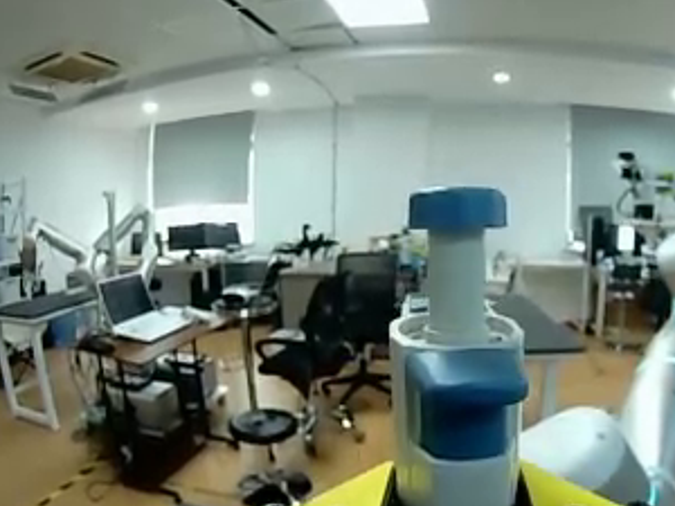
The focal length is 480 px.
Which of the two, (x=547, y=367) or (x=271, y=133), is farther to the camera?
(x=271, y=133)

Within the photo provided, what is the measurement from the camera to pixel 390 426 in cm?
268.1

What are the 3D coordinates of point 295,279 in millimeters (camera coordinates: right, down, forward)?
(-356, 225, 4060)

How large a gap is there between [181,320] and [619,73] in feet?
12.42

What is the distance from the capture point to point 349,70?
13.545 ft

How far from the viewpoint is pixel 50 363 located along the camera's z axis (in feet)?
12.61

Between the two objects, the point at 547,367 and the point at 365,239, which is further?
the point at 365,239

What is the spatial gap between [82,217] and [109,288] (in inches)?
142.91

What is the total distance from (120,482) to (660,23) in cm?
423.3

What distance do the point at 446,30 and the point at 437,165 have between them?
1.93 m

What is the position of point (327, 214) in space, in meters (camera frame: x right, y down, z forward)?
(-0.117, -0.420, 5.302)

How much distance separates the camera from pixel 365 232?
5198 mm

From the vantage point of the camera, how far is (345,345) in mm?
2652

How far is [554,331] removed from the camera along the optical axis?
1.89m

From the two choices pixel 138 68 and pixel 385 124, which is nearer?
pixel 138 68

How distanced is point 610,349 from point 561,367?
0.77m

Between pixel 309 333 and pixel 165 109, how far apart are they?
3771 millimetres

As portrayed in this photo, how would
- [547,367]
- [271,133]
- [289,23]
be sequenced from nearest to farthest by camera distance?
[547,367] < [289,23] < [271,133]

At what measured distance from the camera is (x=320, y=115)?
5.24 m

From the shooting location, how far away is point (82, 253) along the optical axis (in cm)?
255.0

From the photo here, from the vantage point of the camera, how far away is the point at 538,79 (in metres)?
3.95

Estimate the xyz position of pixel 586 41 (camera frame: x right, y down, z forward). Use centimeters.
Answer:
(180.3, -169.0, 306.4)

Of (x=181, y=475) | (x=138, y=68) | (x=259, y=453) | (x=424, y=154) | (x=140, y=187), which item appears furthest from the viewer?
(x=140, y=187)
